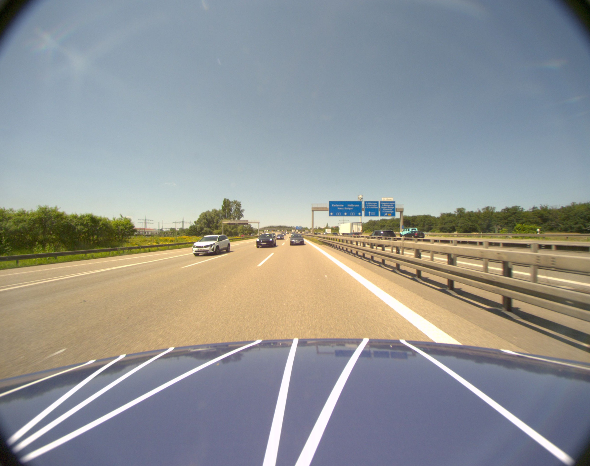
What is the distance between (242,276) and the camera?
8.31m

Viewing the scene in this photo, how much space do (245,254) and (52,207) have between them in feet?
63.3

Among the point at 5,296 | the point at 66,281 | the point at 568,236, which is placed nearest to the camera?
the point at 5,296

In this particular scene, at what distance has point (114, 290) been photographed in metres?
6.72

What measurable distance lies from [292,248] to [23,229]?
21955 mm

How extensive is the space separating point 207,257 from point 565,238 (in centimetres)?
3486

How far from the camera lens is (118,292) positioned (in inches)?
257

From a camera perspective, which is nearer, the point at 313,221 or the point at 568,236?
the point at 568,236

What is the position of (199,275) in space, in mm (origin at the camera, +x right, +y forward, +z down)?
(-4019, 8656, 1691)

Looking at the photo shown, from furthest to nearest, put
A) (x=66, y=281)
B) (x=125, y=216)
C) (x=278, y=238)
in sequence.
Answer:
(x=278, y=238) → (x=125, y=216) → (x=66, y=281)

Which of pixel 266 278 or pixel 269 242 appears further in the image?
pixel 269 242

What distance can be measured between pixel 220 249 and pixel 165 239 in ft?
88.5

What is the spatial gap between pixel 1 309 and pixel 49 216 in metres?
20.4

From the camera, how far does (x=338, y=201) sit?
5592cm

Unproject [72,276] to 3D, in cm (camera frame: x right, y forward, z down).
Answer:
(-1048, 969, 191)

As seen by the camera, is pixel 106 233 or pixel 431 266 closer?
pixel 431 266

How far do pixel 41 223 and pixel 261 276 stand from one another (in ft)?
84.2

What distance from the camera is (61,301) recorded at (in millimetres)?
5787

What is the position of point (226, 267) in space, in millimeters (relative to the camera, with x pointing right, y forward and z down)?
(-3532, 10548, 1660)

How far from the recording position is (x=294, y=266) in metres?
10.4

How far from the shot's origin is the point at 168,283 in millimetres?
7568

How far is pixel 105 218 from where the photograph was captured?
75.0 ft

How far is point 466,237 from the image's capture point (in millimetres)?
33594
